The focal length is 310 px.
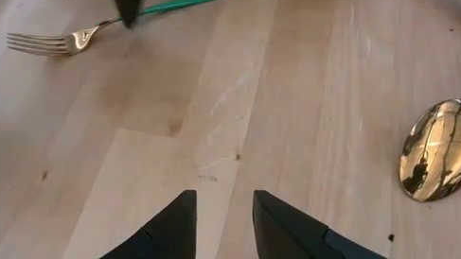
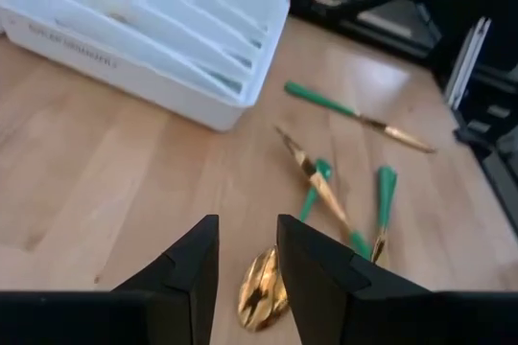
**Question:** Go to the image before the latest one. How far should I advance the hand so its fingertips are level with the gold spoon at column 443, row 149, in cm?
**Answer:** Roughly 7.0 cm ahead of the tips.

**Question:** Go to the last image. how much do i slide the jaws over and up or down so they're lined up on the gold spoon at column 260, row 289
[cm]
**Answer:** Move 1.9 cm right and 9.9 cm down.

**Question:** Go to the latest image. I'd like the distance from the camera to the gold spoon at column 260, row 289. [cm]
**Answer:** Approximately 22.4 cm.

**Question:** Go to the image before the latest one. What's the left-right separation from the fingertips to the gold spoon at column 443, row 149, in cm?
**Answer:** For the gold spoon at column 443, row 149: 13.0 cm right.

